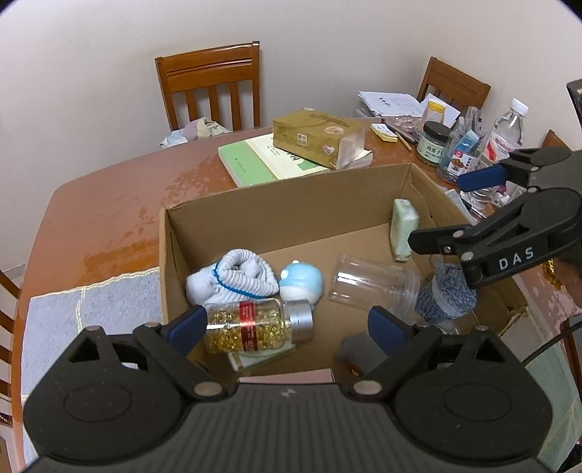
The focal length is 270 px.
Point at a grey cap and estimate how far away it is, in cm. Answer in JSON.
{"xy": [298, 311], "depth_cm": 22.4}
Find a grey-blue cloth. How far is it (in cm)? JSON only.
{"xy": [122, 302], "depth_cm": 27.8}
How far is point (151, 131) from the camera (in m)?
0.934
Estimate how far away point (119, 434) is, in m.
0.037
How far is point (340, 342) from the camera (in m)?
0.264
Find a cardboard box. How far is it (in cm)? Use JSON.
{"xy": [328, 140], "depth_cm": 38.1}
